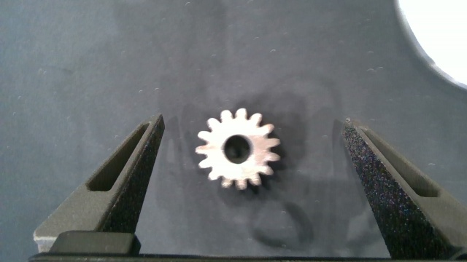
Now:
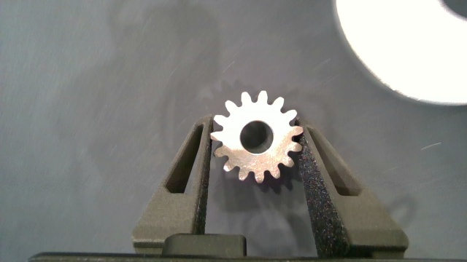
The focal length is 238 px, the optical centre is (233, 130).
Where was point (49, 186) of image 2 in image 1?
[83, 172]
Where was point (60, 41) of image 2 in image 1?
[95, 26]
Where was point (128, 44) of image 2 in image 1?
[165, 32]
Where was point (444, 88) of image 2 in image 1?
out of view
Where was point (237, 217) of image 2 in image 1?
[268, 211]
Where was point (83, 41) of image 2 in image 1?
[119, 27]
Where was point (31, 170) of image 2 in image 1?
[65, 156]
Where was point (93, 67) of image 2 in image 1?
[129, 54]
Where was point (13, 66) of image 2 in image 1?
[49, 51]
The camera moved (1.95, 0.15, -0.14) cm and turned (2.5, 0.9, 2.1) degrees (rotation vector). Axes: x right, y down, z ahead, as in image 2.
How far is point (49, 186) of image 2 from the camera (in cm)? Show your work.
In image 1: (83, 172)
Lens distortion: small
With the camera's turn undone = (83, 172) rotated by (-2.5, -0.9, -2.1) degrees = (78, 189)
Shift in x = 78 - 49 = 29 px
Pixels from centre = 78 - 233 = -155 px
Depth = (focal length * move right - pixels from centre * move ahead) / shift = (238 * 1.95 - (-155) * (-0.14)) / 29 = (464.1 - 21.7) / 29 = 442.4 / 29 = 15.3 cm
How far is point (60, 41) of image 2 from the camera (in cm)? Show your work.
In image 1: (95, 26)
Lens distortion: small
With the camera's turn undone = (95, 26) rotated by (-2.5, -0.9, -2.1) degrees = (89, 42)
Shift in x = 89 - 60 = 29 px
Pixels from centre = 89 - 233 = -144 px
Depth = (focal length * move right - pixels from centre * move ahead) / shift = (238 * 1.95 - (-144) * (-0.14)) / 29 = (464.1 - 20.16) / 29 = 443.94 / 29 = 15.3 cm
